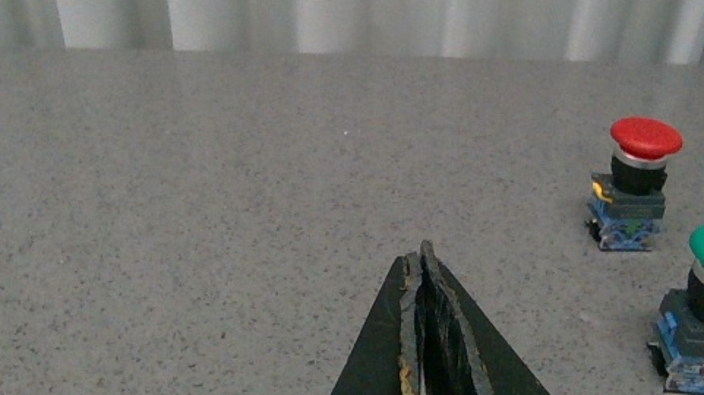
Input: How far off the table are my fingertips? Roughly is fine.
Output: About 159 mm
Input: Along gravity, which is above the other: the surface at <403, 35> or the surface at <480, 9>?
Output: The surface at <480, 9>
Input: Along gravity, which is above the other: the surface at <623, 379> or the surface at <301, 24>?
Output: The surface at <301, 24>
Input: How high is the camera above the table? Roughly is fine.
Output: About 225 mm
